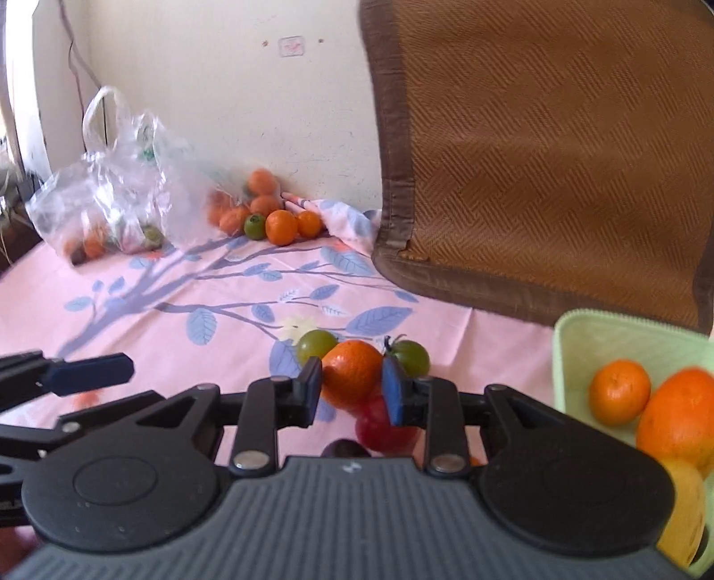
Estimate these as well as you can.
When the light green basket at <579, 339> and the red fruit at <379, 425> are compared by camera distance, the farther is the light green basket.
Comparing the point at <236, 357> and the orange tangerine at <353, 372>, the smaller distance from the camera belongs to the orange tangerine at <353, 372>.
Comparing how far the point at <476, 341> and the point at <194, 433> are from the camera, the nearer is the point at <194, 433>.
The distance from the camera to the point at <621, 231> is 23.2 cm.
The image puts the point at <456, 358> at a depth of 20.9 cm.
The point at <155, 48> appears at a camera distance of 37.5 cm.
From where the picture was taken, the point at <192, 548> is about 3.1 cm away.
